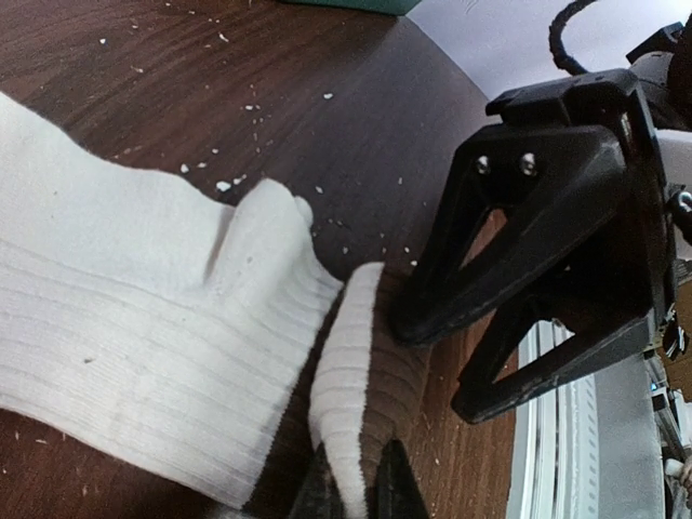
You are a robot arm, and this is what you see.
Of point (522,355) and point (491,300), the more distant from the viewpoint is point (522,355).
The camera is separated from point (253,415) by 86 mm.
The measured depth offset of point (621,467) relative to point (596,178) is 188 mm.
